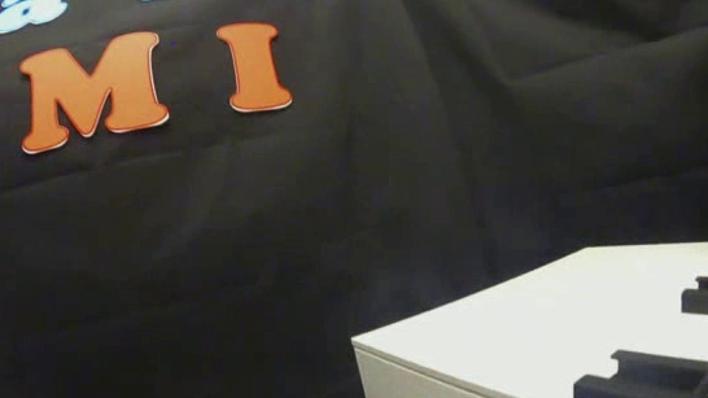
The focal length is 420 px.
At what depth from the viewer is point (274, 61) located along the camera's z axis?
1154 millimetres

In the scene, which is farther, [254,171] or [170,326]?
[254,171]

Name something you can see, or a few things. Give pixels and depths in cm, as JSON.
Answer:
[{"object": "white drawer cabinet", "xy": [577, 363], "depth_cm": 29.3}]

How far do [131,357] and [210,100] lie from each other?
2.595 feet

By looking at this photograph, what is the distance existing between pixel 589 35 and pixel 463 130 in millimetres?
536

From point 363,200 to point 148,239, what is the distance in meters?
0.583

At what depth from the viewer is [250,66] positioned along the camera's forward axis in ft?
3.674

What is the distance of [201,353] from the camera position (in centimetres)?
96.0

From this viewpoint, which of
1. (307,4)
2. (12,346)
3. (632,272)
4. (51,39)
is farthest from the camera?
(307,4)

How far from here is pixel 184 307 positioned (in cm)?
95.7

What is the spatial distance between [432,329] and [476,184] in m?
0.883

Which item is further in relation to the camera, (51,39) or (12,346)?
(51,39)

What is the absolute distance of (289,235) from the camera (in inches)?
42.53

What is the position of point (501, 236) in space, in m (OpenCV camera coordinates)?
(0.440, 0.114, 1.215)

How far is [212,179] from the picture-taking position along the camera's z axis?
1.027 m

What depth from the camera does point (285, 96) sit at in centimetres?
114.5

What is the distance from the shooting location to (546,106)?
1.052 meters

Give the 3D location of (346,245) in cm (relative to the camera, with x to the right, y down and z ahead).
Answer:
(-1.9, 14.3, 113.9)
